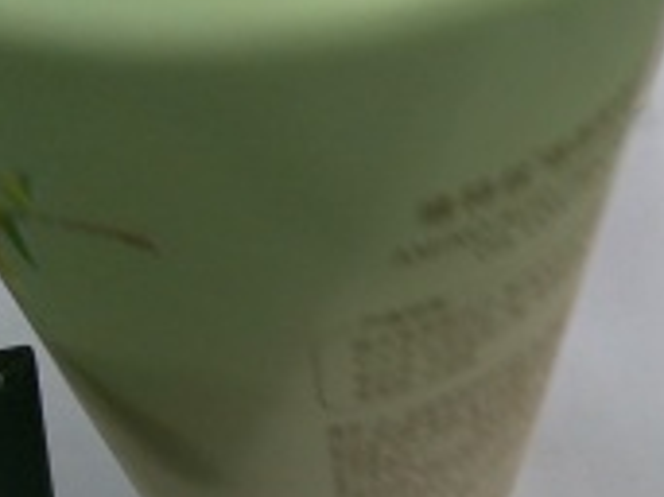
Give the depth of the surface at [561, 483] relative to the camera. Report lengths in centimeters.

21.7 cm.

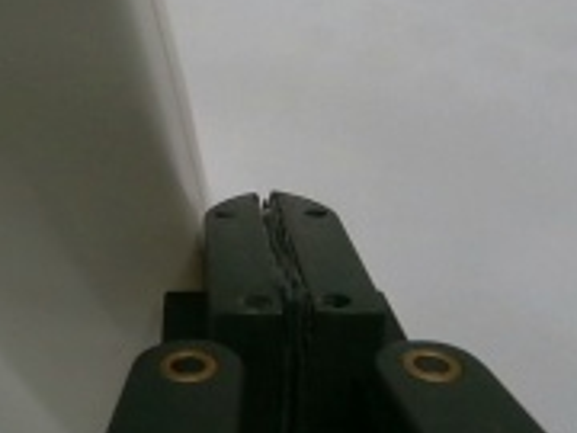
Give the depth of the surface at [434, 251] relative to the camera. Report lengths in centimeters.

15.6 cm.

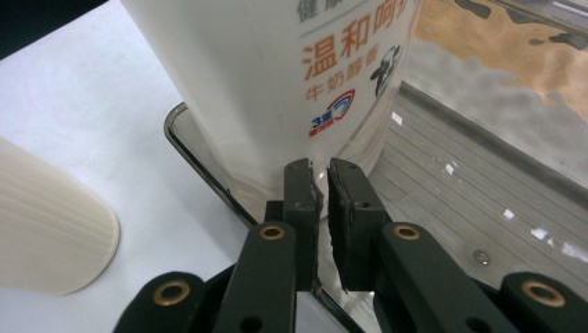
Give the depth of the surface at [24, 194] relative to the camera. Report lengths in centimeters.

12.4 cm.

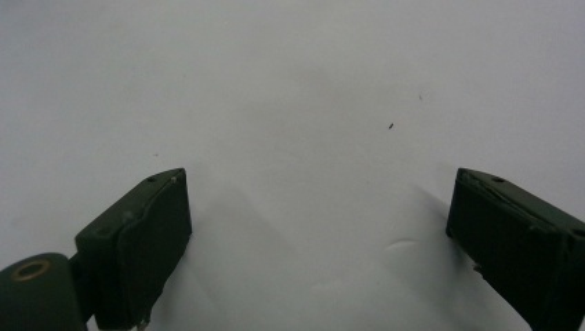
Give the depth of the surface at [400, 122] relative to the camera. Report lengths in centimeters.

11.9 cm.

